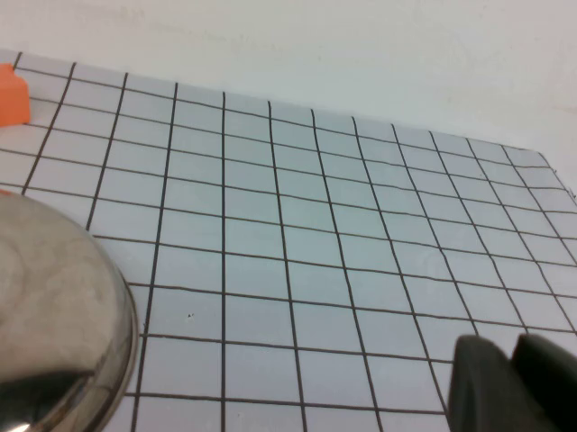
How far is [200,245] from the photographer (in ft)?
1.347

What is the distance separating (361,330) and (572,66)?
0.418m

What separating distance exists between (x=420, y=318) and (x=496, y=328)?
0.065 m

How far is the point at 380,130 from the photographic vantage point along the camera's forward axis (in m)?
0.612

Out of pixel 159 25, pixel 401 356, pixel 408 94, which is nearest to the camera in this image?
pixel 401 356

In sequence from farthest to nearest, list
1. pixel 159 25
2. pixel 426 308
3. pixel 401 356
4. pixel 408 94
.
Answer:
pixel 408 94 → pixel 159 25 → pixel 426 308 → pixel 401 356

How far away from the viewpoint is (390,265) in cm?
45.3

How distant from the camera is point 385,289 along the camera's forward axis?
43.0 cm

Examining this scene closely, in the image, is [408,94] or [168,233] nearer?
[168,233]

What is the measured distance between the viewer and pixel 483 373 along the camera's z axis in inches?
3.82

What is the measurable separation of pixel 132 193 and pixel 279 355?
6.98 inches

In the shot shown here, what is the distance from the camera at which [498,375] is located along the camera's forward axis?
9.6 centimetres

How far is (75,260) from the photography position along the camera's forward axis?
32.1 cm

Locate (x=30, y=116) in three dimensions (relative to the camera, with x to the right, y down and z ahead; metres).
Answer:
(-0.216, -0.094, 0.465)

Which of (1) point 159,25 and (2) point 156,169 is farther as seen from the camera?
(1) point 159,25

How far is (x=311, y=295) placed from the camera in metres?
0.405

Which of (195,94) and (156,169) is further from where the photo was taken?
(195,94)

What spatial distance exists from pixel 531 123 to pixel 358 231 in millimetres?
314

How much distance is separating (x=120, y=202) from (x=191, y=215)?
0.054m

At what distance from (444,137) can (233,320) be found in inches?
15.43

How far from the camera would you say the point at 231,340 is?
35.5 centimetres

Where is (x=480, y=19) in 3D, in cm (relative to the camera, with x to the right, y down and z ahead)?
(19.4, -21.0, 55.5)

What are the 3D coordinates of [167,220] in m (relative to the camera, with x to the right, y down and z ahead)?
(-0.092, -0.005, 0.420)
